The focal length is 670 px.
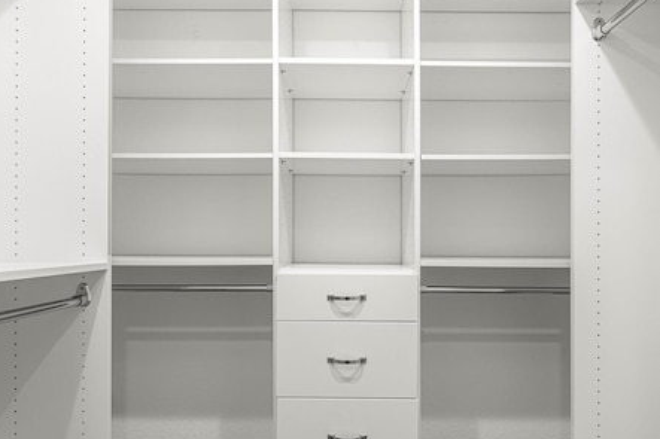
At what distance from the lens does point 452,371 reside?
256 cm

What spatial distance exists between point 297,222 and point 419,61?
80 centimetres

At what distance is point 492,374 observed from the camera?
2557 millimetres

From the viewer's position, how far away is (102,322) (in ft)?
5.98

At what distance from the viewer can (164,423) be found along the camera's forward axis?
261 cm

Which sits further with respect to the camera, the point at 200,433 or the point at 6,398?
the point at 200,433

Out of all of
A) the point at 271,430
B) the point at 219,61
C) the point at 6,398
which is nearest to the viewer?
the point at 6,398

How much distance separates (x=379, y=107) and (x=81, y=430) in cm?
155

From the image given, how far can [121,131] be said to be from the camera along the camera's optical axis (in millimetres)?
2619

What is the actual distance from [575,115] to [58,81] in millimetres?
1432

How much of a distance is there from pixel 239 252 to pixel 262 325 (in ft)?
0.98

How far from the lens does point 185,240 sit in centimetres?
260

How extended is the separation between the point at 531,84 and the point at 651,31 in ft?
1.69

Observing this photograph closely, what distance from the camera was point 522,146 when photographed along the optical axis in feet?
8.45

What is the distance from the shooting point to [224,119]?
2.62 m

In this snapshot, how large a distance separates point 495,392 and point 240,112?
4.82 feet

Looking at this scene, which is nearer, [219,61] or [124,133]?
[219,61]

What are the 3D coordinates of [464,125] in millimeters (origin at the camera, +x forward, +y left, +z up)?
(2587, -520, 363)

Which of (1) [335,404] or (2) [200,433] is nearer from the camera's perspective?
(1) [335,404]

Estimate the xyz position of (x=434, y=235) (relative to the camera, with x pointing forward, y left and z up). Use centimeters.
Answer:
(258, -40, -6)

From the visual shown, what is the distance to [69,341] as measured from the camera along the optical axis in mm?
1809

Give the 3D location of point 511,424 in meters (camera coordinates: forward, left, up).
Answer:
(2.55, -0.70, -0.80)

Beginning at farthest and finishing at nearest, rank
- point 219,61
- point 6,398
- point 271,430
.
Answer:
point 271,430
point 219,61
point 6,398
